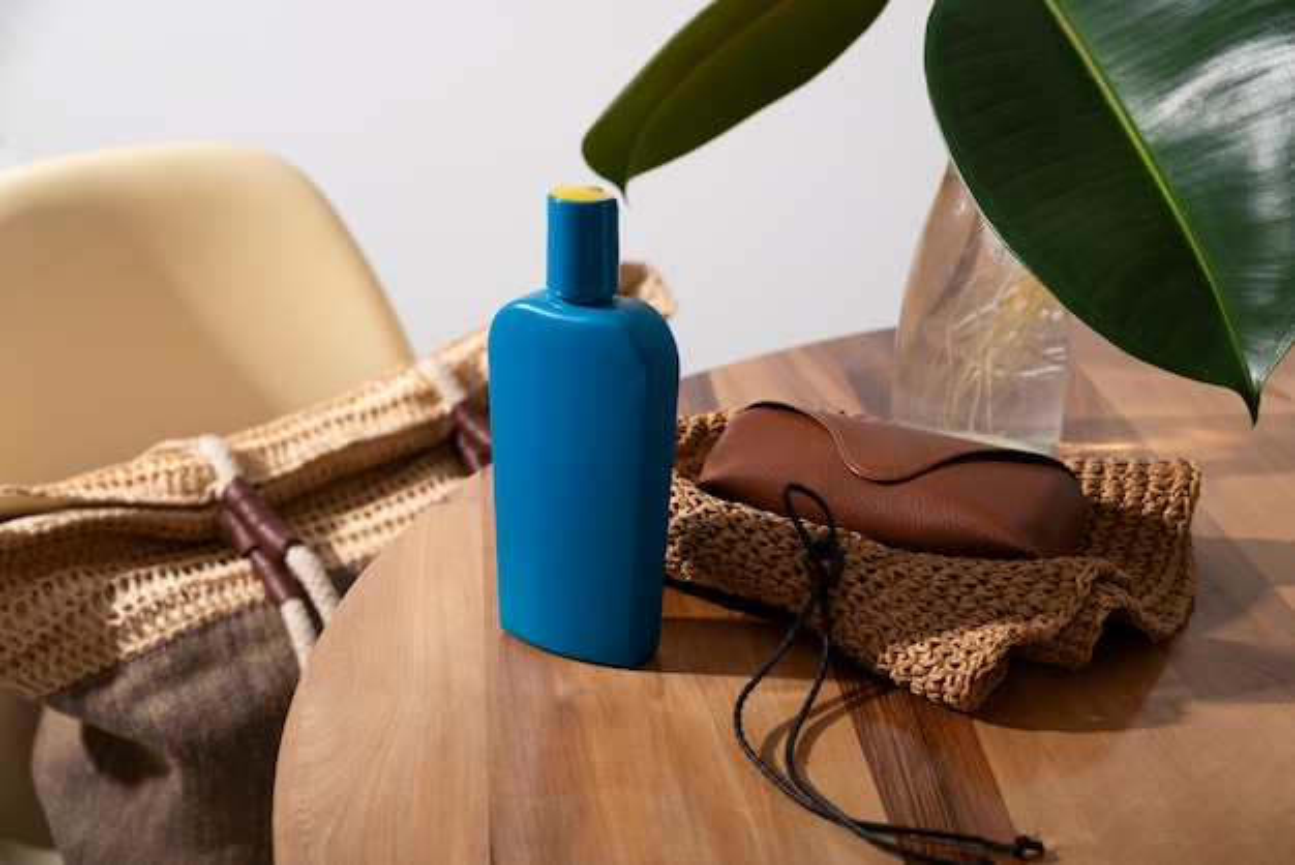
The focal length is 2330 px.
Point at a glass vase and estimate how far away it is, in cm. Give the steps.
Pixel: (977, 336)
Edges: (946, 170), (1008, 445)
Size in the image = sqrt((1008 - 946)^2 + (445 - 170)^2) = 282 px
Actual size ≈ 13.5 cm
Depth = focal length * actual size / size in the image = 2330 * 13.5 / 282 = 111.5 cm
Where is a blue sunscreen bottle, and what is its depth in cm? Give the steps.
Pixel: (584, 448)
Edges: (580, 187), (584, 659)
Size in the image = sqrt((584 - 580)^2 + (659 - 187)^2) = 472 px
Actual size ≈ 18.6 cm
Depth = focal length * actual size / size in the image = 2330 * 18.6 / 472 = 91.8 cm
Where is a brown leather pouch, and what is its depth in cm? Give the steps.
Pixel: (902, 481)
Edges: (712, 448), (1085, 518)
Size in the image = sqrt((1085 - 712)^2 + (518 - 448)^2) = 380 px
Actual size ≈ 15.8 cm
Depth = focal length * actual size / size in the image = 2330 * 15.8 / 380 = 96.9 cm
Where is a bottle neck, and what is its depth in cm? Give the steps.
Pixel: (582, 247)
Edges: (580, 189), (586, 303)
Size in the image = sqrt((586 - 580)^2 + (303 - 189)^2) = 114 px
Actual size ≈ 4.4 cm
Depth = focal length * actual size / size in the image = 2330 * 4.4 / 114 = 89.9 cm
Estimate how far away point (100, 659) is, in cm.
110.3
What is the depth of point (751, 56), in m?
0.999
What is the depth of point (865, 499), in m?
0.975
